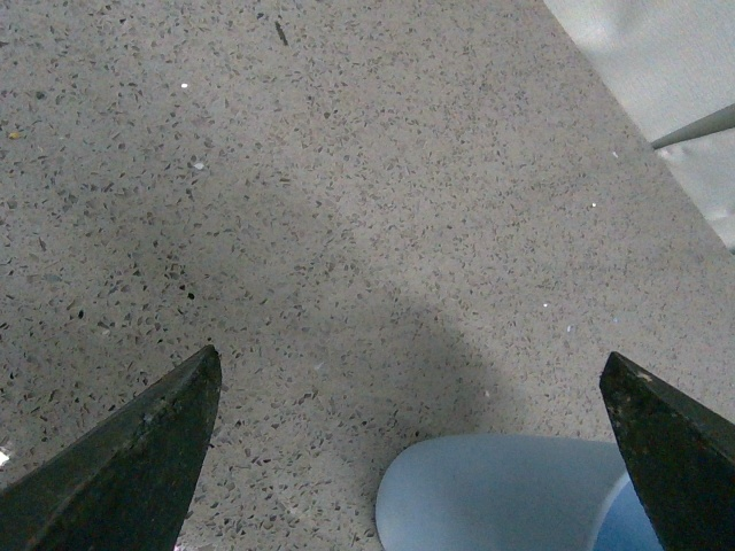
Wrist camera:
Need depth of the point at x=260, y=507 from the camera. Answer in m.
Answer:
About 0.165 metres.
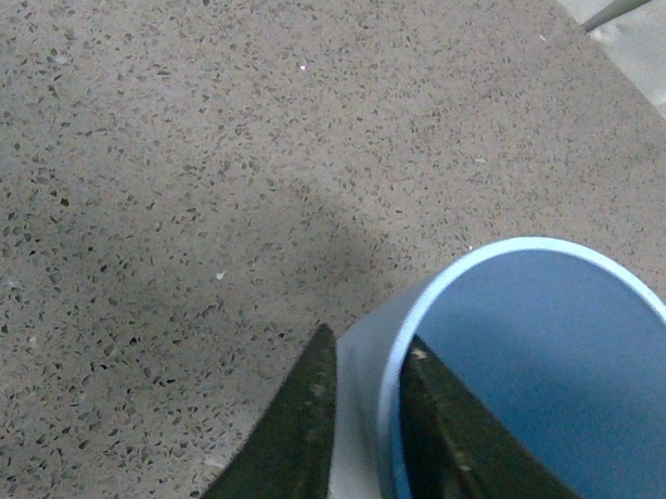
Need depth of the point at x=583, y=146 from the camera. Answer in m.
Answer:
About 0.314 metres.
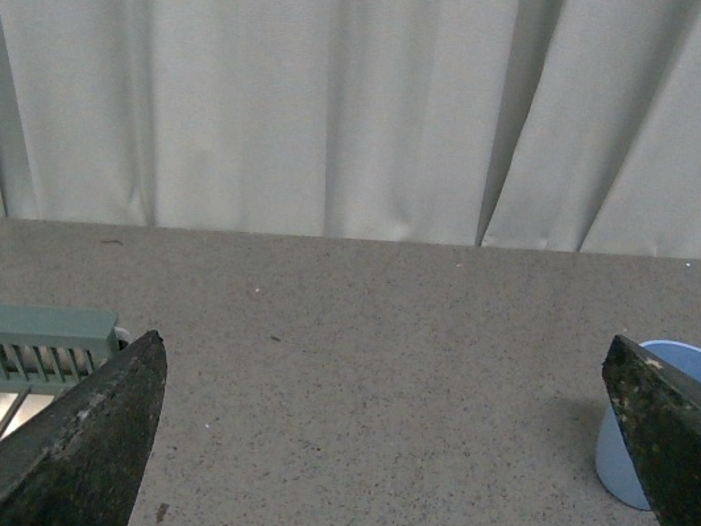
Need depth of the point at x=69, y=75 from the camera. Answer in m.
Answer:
About 0.530 metres.
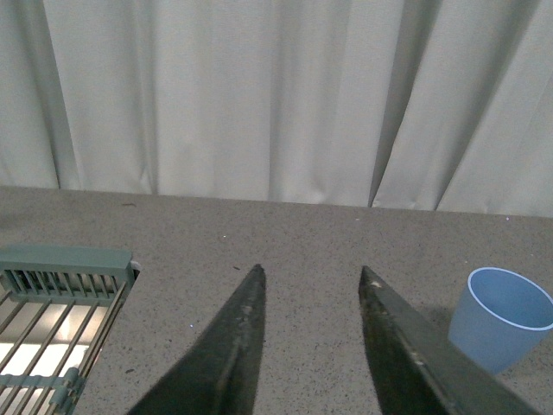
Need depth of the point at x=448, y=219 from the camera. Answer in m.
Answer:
About 0.639 metres.
